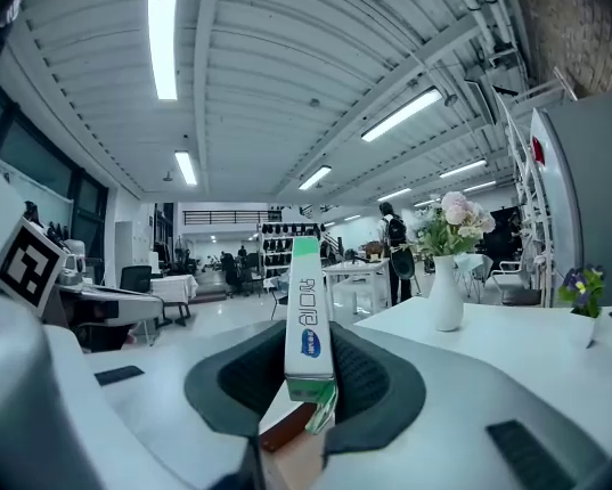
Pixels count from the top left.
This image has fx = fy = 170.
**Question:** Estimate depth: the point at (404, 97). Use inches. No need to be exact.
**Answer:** 65 inches

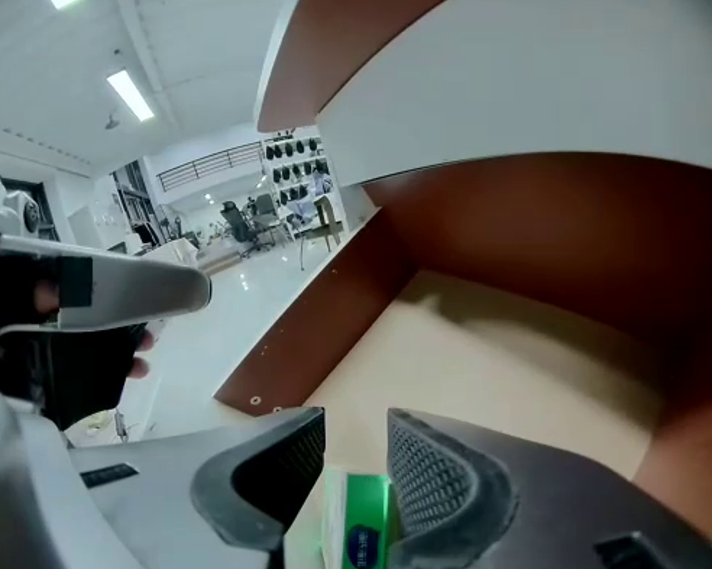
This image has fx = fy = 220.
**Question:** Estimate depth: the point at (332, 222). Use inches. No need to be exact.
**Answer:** 73 inches

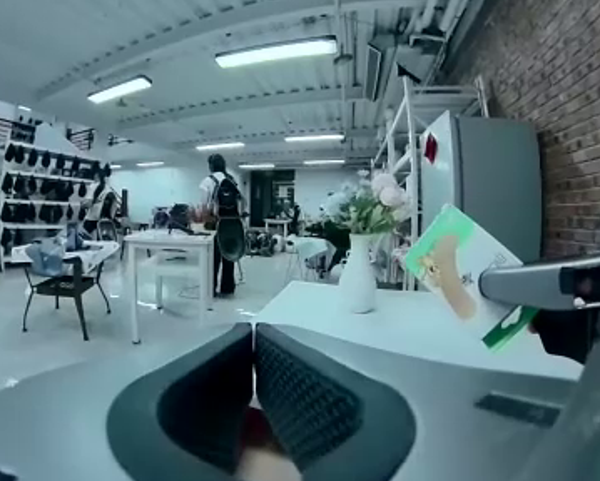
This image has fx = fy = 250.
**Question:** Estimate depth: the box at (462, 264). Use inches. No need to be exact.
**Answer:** 8 inches

